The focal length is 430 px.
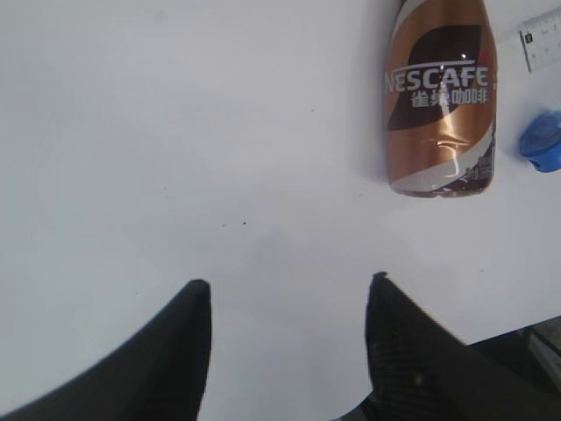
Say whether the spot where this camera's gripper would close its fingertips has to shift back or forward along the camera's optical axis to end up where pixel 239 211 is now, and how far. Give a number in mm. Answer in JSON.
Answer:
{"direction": "forward", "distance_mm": 150}

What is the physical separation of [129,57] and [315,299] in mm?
188

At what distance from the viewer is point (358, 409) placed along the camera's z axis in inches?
12.26

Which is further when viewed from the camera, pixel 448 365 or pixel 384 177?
pixel 384 177

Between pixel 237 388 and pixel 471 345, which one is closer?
pixel 237 388

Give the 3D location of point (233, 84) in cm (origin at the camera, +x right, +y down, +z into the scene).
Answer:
(-2.8, -6.6, 25.5)

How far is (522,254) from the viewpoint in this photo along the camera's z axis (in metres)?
0.30

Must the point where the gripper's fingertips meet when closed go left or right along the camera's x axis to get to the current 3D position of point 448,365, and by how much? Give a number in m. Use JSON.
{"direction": "right", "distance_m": 0.027}

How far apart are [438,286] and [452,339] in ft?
0.75

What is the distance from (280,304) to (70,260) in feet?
0.44

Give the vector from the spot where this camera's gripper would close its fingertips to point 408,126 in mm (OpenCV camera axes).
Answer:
(65, -69, 109)

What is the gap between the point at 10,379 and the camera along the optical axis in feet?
0.89

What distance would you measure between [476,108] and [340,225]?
107 millimetres

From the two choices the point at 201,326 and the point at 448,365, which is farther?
the point at 201,326

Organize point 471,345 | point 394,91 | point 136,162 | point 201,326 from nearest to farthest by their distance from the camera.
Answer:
point 201,326 < point 394,91 < point 136,162 < point 471,345

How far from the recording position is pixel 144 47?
0.24 m

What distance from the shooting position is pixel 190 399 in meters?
0.10

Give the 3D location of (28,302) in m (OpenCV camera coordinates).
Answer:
(-0.153, 0.064, 0.264)

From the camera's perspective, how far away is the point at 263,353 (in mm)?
292

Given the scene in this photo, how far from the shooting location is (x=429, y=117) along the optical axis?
0.22 m

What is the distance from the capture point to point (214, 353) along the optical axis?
0.29 m

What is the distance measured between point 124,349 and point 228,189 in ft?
0.61

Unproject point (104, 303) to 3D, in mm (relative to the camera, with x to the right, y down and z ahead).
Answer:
(-110, 66, 270)

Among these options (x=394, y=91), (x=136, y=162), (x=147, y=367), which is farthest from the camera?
(x=136, y=162)

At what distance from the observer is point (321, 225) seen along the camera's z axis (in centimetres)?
28.0

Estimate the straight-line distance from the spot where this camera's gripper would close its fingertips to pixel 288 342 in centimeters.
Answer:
18.5

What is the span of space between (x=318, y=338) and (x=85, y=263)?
158mm
